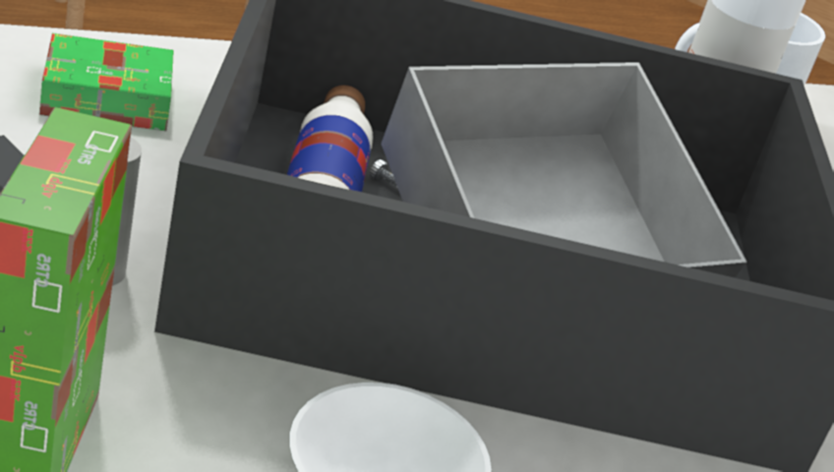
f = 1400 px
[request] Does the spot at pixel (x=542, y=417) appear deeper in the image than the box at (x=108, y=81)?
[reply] No
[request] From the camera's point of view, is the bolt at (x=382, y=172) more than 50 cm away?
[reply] Yes
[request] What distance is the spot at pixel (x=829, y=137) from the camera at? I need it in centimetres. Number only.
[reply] 124.0
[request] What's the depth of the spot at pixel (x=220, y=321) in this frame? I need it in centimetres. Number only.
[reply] 81.3
